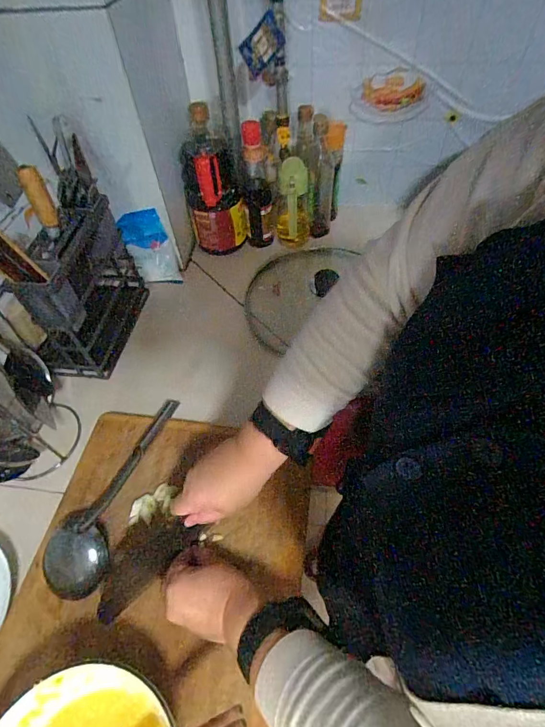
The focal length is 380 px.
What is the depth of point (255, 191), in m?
0.785
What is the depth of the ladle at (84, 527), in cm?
51.9
